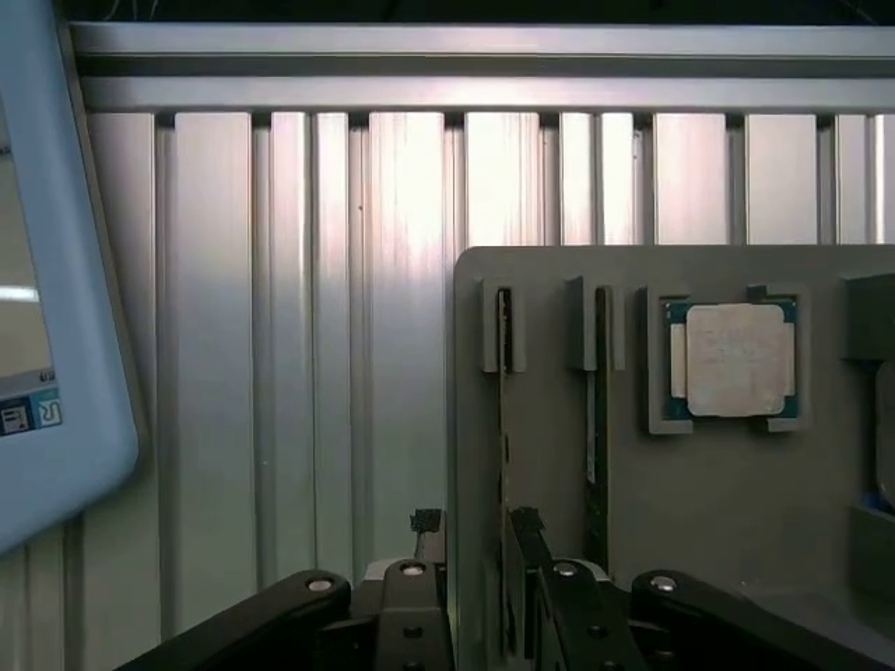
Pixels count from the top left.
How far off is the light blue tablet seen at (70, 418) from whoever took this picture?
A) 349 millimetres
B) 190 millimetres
B)
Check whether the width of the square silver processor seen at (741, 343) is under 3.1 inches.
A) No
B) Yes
B)
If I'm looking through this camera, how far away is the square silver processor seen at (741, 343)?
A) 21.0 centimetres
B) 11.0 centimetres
A)
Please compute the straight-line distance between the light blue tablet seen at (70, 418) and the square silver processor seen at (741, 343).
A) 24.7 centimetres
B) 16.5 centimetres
A)
